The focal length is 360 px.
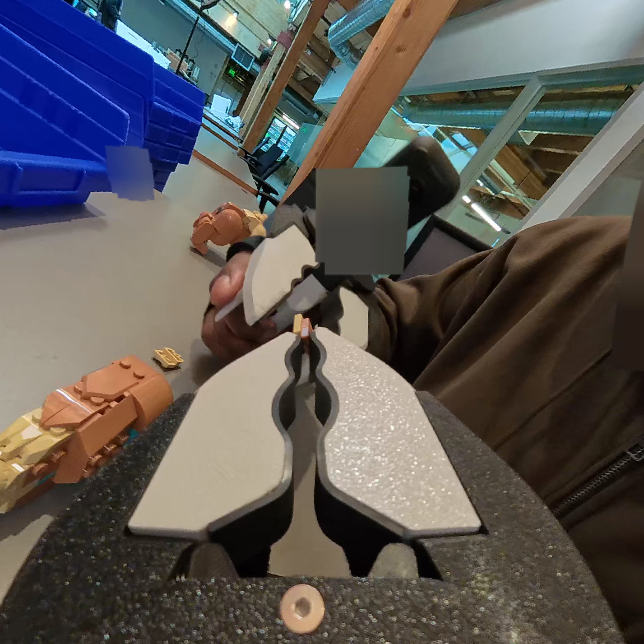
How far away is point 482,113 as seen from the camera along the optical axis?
4.118m

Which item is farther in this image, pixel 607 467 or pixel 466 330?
pixel 466 330

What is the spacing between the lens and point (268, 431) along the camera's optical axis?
0.081 metres

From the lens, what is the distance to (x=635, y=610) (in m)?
0.192

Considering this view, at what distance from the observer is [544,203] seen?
2.294m

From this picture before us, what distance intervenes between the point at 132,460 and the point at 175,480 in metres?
0.012

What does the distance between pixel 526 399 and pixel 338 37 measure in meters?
6.348

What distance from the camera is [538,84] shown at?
9.534 ft

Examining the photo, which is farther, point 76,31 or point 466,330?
point 76,31

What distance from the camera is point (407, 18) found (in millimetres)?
1568

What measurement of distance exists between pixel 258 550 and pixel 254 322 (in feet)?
0.326

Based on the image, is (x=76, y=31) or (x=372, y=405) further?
(x=76, y=31)

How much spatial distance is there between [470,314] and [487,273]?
0.145ft

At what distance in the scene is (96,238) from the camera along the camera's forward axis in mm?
349

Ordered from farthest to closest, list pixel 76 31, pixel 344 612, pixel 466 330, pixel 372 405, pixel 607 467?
1. pixel 76 31
2. pixel 466 330
3. pixel 607 467
4. pixel 372 405
5. pixel 344 612

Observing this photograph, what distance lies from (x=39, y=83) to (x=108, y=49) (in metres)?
0.234

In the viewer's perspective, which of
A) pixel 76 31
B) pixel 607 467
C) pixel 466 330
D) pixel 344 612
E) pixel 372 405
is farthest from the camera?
pixel 76 31

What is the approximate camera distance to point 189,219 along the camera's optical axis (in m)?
0.582

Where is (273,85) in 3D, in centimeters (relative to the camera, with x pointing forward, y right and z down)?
(528.3, -68.6, -313.4)

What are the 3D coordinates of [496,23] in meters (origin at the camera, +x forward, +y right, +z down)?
(3.730, 1.561, -2.664)

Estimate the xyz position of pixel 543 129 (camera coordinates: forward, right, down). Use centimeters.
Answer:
(373.2, 204.2, -175.0)

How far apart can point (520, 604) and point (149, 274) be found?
1.236 feet

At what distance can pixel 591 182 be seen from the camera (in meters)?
2.114
